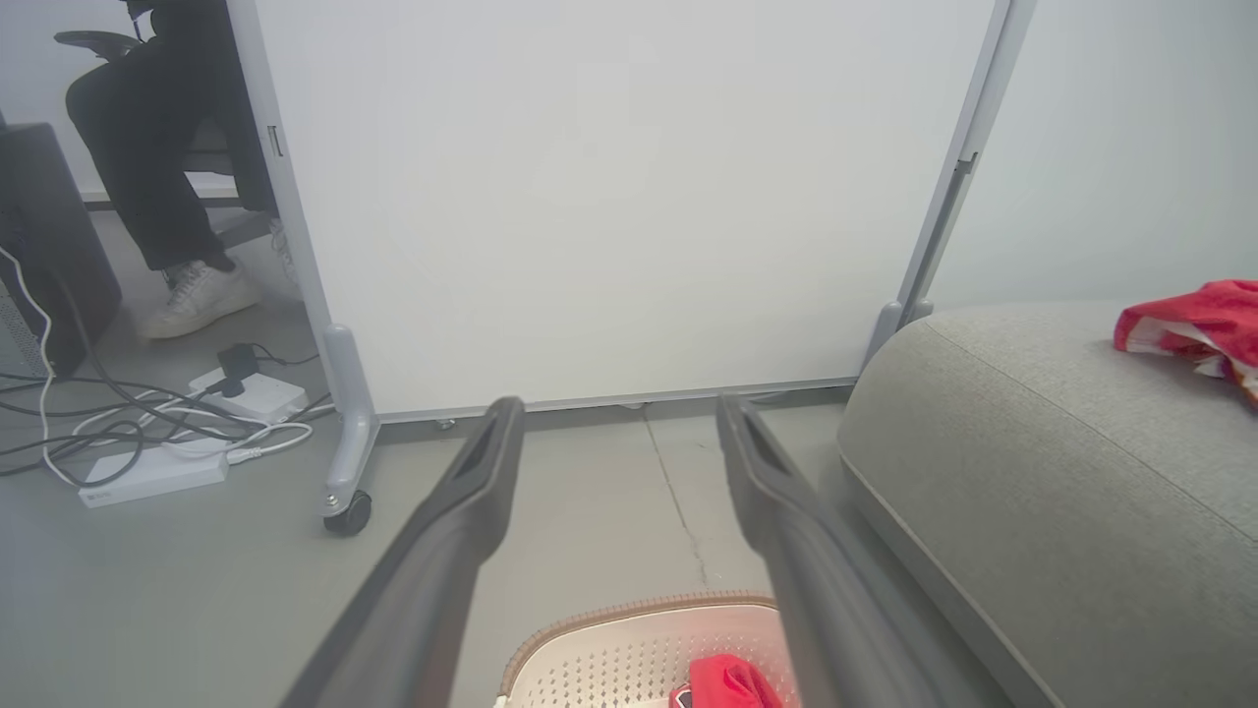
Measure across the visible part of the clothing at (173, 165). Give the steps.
Actual size ≈ 44.4 cm
Edges: (143, 44), (196, 258)
Apparent size = √((196 − 143)² + (258 − 44)²) = 220 px
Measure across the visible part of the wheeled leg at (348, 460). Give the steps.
Actual size ≈ 26.7 cm
Edges: (346, 534), (353, 337)
Apparent size = √((353 − 346)² + (534 − 337)²) = 197 px
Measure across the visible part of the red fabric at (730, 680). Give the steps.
Actual size ≈ 7.0 cm
Edges: (690, 680), (767, 680)
Apparent size = 767 − 690 = 77 px
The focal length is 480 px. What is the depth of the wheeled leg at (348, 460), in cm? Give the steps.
Distance = focal length × actual size ÷ apparent size = 480 × 26.7 ÷ 197 = 65.1 cm
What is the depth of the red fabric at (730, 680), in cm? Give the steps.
Distance = focal length × actual size ÷ apparent size = 480 × 7.0 ÷ 77 = 43.6 cm
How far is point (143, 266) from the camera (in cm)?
141.5
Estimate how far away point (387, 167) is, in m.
0.581
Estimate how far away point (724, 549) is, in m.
0.660
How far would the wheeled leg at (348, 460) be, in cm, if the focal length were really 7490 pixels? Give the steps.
Distance = focal length × actual size ÷ apparent size = 7490 × 26.7 ÷ 197 = 1015.1 cm
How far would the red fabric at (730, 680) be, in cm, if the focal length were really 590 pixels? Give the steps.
Distance = focal length × actual size ÷ apparent size = 590 × 7.0 ÷ 77 = 53.6 cm
